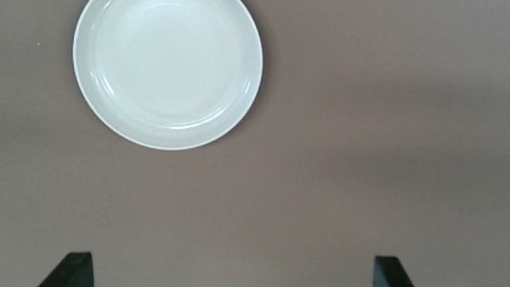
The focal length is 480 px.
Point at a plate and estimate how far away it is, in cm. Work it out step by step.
Position in the image: (169, 53)
Edge pixels: (73, 57), (261, 57)
Span in pixels = 261 - 73 = 188 px
Actual span ≈ 19.9 cm
Depth = focal length · actual span / span in pixels = 480 · 19.9 / 188 = 50.8 cm
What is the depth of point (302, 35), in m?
0.522
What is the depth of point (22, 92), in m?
0.534
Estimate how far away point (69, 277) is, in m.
0.132
